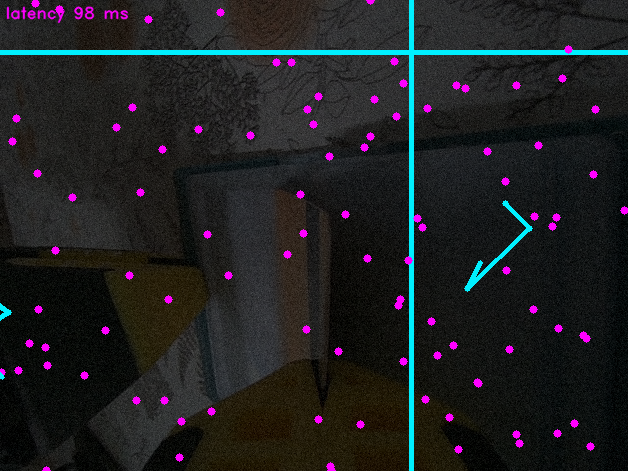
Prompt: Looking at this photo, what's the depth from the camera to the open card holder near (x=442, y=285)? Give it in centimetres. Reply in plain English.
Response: Close to 8.7cm.

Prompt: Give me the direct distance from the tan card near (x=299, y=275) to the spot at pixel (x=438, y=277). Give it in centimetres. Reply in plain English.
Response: Around 4.3cm.

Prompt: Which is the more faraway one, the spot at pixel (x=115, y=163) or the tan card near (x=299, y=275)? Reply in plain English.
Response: That would be the spot at pixel (x=115, y=163).

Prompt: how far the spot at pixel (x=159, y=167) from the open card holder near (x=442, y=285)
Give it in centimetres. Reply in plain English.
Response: It's about 14.5cm.

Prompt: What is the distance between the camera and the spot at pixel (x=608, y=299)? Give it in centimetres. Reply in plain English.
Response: The spot at pixel (x=608, y=299) sits about 6.7cm away.

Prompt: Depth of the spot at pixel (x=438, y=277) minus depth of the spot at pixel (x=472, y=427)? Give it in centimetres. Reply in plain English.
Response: About 2.5cm further away.

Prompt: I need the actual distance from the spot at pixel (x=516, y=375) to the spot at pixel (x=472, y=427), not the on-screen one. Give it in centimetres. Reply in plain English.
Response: Around 2.4cm.

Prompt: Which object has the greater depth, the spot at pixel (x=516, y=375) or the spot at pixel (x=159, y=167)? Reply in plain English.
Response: The spot at pixel (x=159, y=167) is further away.

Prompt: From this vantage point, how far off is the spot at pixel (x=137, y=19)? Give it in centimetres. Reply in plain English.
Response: Approximately 16.8cm.

